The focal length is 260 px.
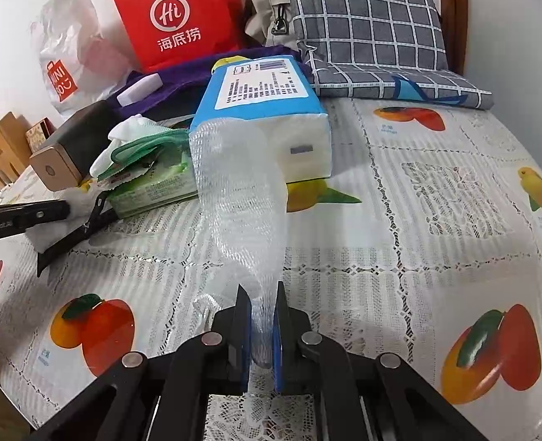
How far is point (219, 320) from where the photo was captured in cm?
8.9

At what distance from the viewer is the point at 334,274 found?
12.9cm

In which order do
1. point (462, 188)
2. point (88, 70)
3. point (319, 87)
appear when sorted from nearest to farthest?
point (462, 188)
point (319, 87)
point (88, 70)

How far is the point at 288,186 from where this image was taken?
0.179 m

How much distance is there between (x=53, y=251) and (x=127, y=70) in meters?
0.477

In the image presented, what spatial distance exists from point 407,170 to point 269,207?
0.412ft

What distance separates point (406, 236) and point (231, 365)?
12.1 cm

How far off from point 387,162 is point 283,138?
3.54 inches

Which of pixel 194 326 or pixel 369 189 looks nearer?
pixel 194 326

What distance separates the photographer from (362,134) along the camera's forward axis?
21.2 cm

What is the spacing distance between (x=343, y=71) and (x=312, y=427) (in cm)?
35.0

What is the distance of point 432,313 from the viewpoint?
10.4cm

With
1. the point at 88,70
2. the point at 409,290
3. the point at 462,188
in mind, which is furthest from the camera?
the point at 88,70

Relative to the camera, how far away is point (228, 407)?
0.298 ft

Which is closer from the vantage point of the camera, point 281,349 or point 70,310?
point 281,349

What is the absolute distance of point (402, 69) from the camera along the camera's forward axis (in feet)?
1.044

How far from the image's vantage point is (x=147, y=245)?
0.161m

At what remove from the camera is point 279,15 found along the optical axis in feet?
1.146

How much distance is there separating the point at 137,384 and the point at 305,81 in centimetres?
20.2

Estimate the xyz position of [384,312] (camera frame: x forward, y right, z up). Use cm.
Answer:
(11.1, 5.6, -4.5)

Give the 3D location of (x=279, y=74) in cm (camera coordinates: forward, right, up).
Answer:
(18.7, 0.8, 12.1)

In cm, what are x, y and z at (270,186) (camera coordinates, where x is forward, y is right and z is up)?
(12.0, 0.0, 1.6)
